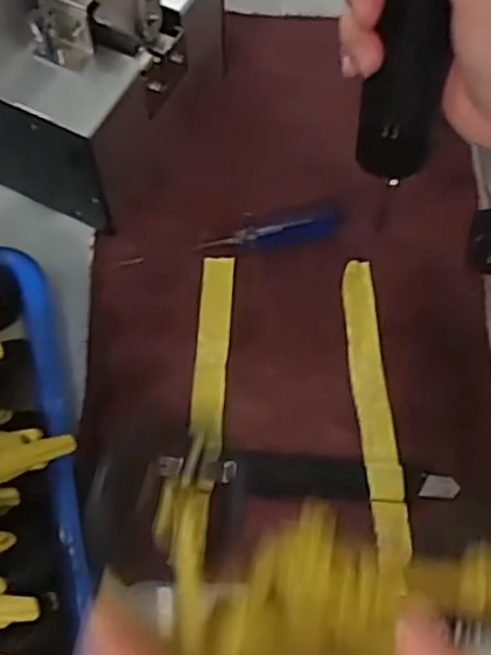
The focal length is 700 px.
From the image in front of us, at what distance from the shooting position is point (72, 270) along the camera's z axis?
0.38 meters

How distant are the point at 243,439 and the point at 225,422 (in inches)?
0.48

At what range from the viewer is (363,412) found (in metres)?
0.34

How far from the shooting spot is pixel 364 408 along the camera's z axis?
34.0cm

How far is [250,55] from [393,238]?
0.15 metres

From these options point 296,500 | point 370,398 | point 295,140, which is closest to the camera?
point 296,500

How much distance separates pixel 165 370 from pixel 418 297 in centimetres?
13.2

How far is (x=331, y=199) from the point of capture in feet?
1.27

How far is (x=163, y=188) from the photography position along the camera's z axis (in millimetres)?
394

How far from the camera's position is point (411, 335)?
35.3cm

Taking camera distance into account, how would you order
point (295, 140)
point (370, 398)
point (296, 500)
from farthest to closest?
point (295, 140) → point (370, 398) → point (296, 500)

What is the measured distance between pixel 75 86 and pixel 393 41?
140 mm

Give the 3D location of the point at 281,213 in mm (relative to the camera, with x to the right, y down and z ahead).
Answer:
(19, -60, 383)

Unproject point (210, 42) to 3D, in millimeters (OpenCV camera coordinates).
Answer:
(-20, -152, 393)

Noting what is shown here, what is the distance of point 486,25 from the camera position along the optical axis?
26.8 centimetres

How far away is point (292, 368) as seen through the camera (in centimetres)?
34.6

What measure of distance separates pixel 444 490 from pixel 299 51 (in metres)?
0.27

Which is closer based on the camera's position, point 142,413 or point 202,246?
point 142,413

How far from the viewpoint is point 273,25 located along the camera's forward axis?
0.44m

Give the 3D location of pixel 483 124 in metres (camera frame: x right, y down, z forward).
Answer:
(0.101, -0.085, 0.313)

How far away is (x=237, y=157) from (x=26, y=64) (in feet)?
0.42

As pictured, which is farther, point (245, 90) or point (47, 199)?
point (245, 90)
